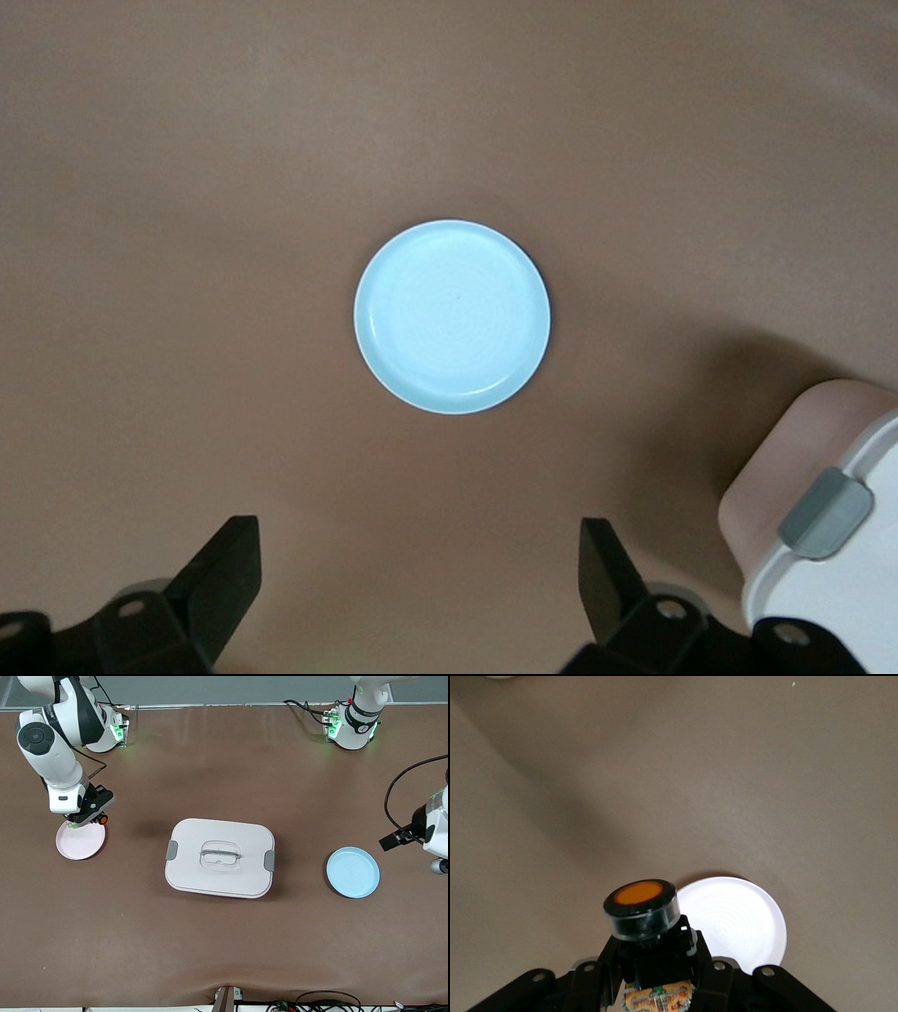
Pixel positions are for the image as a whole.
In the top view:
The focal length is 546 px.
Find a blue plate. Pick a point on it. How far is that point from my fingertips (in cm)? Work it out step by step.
Where the fingertips would meet: at (418, 548), depth ~ 16.4 cm
Blue plate: at (449, 313), depth ~ 52.8 cm
Forward = object depth - fingertip depth = 52.8 - 16.4 = 36.4 cm
Right of the fingertips ~ 0.7 cm
Down from the fingertips ~ -9.1 cm
Distance = sqrt(forward**2 + right**2 + down**2) = sqrt(36.4**2 + 0.7**2 + (-9.1)**2) = 37.5 cm
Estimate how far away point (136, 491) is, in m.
0.619
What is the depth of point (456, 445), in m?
0.564
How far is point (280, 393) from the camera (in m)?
0.572
